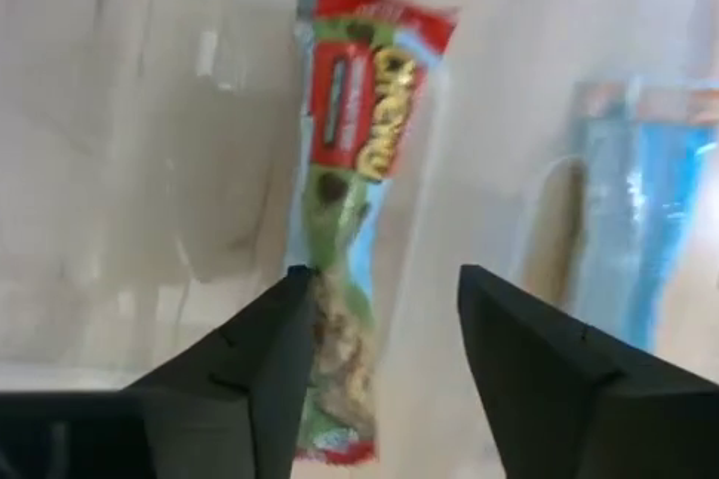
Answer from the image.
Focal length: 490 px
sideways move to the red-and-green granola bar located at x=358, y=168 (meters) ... left: 0.01
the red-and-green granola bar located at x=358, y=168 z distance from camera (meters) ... 0.12
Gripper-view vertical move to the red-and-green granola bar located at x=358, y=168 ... up
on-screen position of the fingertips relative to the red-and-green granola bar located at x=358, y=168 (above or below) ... below
